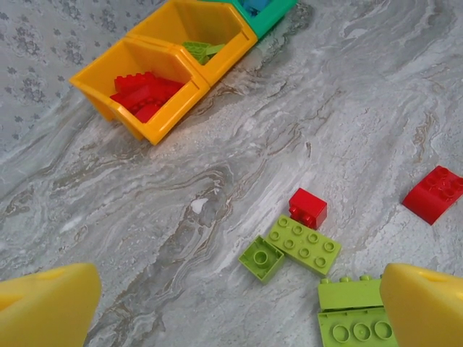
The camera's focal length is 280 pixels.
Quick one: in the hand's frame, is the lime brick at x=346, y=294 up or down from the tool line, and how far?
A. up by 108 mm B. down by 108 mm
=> B
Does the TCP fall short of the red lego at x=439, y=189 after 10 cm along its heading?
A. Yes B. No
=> A
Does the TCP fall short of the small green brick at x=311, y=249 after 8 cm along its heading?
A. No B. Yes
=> B
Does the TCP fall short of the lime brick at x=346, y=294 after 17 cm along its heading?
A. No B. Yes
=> A
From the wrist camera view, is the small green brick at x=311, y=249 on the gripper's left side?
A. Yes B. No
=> B
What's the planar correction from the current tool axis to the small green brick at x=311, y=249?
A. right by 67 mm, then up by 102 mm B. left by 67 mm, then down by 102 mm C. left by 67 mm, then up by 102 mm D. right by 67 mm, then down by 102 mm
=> D
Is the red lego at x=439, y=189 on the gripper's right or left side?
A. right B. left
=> A
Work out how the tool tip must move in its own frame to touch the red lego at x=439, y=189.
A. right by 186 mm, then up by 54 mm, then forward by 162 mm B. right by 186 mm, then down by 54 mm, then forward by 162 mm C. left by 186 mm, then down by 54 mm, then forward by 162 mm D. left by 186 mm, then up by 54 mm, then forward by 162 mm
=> B
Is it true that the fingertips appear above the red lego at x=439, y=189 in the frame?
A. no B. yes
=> A
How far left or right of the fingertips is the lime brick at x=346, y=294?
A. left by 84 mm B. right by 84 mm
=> B
